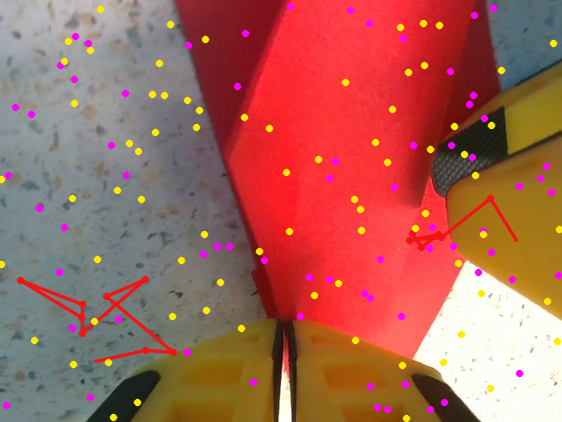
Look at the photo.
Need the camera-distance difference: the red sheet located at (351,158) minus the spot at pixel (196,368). Approx. 3.2 cm
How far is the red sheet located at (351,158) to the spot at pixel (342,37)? Approx. 3.3 cm
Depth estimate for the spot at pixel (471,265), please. Approx. 12.4 cm
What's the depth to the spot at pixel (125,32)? Approx. 7.6 cm
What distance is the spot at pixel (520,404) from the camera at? Approx. 14.6 cm
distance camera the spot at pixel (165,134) Approx. 8.2 cm
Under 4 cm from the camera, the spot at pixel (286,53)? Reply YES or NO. NO
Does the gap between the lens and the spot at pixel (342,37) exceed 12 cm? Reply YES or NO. NO
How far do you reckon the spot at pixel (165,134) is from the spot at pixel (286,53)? Approx. 3.7 cm
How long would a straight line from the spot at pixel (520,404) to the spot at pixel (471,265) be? Approx. 7.6 cm
